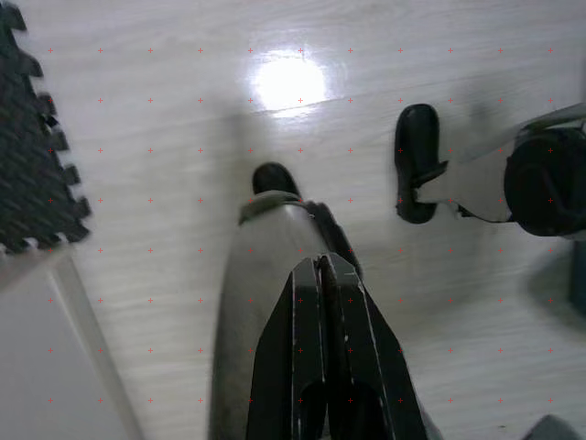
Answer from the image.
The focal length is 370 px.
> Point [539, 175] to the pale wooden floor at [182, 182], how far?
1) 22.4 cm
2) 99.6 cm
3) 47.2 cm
3
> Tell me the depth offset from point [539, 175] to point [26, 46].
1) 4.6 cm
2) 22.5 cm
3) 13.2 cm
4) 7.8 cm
2
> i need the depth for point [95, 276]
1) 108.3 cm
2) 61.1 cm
2
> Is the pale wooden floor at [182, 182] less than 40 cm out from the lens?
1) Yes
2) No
2
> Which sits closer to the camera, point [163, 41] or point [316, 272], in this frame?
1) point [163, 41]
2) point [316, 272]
2
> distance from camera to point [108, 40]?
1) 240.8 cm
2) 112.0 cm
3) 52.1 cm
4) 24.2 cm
3
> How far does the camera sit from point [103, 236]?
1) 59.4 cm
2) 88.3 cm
1
